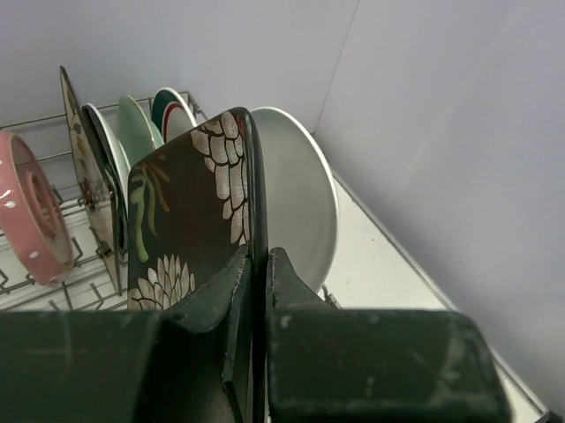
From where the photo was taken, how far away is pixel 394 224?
2.280ft

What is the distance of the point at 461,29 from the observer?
0.474 m

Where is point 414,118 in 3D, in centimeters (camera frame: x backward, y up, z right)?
(-58.0, 16.2, 23.3)

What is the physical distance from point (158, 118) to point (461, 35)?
0.449 metres

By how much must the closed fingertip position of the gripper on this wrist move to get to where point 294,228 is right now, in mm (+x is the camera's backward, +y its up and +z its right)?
(-169, 4, 22)

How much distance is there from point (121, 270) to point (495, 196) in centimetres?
53.6

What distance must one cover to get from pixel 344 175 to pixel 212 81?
35.5cm

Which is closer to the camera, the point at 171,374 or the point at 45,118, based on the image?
the point at 171,374

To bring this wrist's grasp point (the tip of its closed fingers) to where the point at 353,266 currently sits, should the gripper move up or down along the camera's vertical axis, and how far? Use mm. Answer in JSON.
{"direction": "down", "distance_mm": 74}

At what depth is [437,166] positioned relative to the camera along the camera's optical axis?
1.880 ft

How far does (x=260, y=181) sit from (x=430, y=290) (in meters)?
0.560

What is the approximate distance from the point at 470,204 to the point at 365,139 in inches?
9.17

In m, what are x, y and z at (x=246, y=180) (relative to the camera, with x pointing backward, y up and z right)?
(-0.146, 0.015, -0.012)

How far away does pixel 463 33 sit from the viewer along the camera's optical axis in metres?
0.473

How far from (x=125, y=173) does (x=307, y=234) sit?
0.212 meters

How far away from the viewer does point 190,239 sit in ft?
0.618

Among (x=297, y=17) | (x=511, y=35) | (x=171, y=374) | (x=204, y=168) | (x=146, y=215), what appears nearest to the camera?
(x=171, y=374)

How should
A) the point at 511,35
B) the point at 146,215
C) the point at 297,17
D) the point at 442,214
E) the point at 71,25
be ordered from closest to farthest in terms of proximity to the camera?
the point at 146,215 → the point at 71,25 → the point at 511,35 → the point at 297,17 → the point at 442,214

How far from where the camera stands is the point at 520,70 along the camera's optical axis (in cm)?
43.3

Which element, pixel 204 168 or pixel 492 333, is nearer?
pixel 204 168

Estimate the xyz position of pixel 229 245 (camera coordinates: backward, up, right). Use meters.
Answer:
(-0.161, -0.014, -0.022)

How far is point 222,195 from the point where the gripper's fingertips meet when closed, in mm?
35

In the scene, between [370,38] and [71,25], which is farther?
[370,38]

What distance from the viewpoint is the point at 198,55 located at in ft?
1.685

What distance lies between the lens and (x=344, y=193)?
712 millimetres

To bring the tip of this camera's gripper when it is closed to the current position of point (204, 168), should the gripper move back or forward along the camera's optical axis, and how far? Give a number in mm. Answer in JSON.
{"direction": "forward", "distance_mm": 24}

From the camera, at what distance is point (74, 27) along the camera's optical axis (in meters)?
0.404
